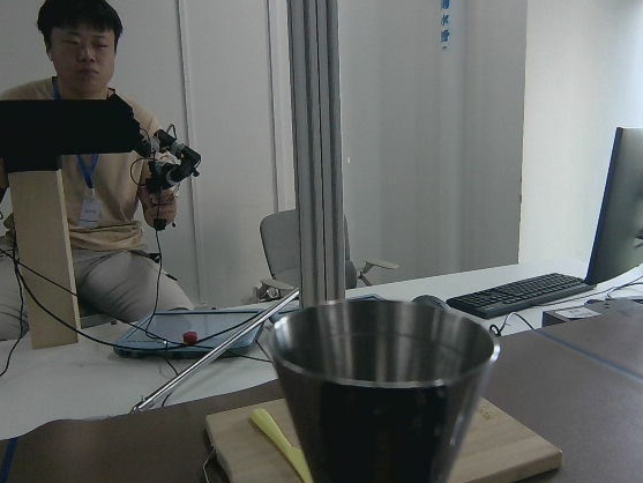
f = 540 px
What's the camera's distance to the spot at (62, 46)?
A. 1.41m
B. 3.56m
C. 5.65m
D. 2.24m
A
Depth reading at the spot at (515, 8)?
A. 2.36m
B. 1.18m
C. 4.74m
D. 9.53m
A
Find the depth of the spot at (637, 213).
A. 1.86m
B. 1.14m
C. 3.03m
B
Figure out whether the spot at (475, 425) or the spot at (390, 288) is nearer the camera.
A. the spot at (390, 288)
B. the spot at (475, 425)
B
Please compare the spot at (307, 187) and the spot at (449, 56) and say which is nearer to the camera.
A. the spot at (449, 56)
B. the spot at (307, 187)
B
